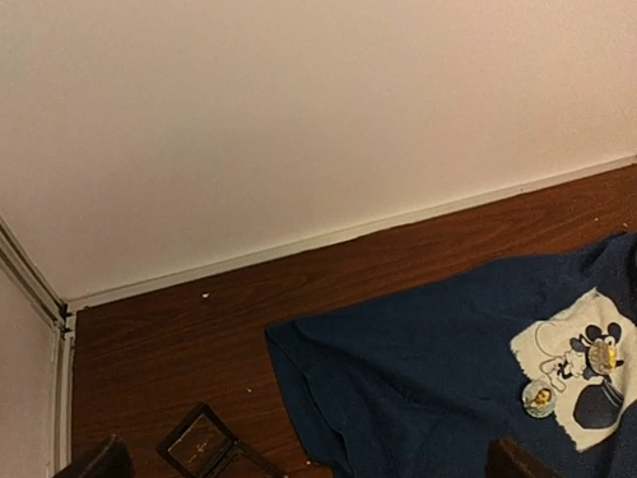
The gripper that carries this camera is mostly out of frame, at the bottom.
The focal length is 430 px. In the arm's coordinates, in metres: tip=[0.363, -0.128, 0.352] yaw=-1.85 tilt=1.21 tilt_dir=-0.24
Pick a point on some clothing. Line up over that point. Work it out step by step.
Clothing: pixel (401, 383)
Going straight down, the gripper lands: below the picture
Error right in the picture ≈ 0.072 m
Error up in the picture ≈ 0.182 m
Picture right, in the arm's axes = (cos(yaw), sin(yaw)) = (cos(-1.85), sin(-1.85)) = (-0.276, -0.961)
Picture up, in the arm's axes = (-sin(yaw), cos(yaw)) = (0.961, -0.276)
Move = error right × picture right + error up × picture up = 0.072 × (-0.276, -0.961) + 0.182 × (0.961, -0.276) = (0.155, -0.119) m
New position = tip + move = (0.363, -0.128) + (0.155, -0.119) = (0.518, -0.247) m
Length of the move = √(0.155² + (-0.119)²) = 0.195 m
Already lined up (within 0.02 m)? 0.195 ≥ 0.02, so no
